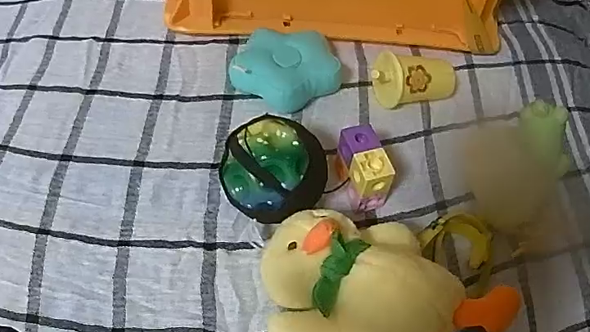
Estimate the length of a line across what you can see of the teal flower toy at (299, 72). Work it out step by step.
Actual size ~ 8.3 cm
Edges: (227, 69), (343, 75)
Size in the image = sqrt((343 - 227)**2 + (75 - 69)**2) = 116 px
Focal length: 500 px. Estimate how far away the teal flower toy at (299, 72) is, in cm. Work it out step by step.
Distance from the camera = focal length * actual size / size in the image = 500 * 8.3 / 116 = 35.8 cm
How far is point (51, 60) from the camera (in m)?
0.396
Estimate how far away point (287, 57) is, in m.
0.353
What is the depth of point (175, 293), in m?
0.287
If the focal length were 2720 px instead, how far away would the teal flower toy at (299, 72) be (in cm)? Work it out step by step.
Distance from the camera = focal length * actual size / size in the image = 2720 * 8.3 / 116 = 194.6 cm
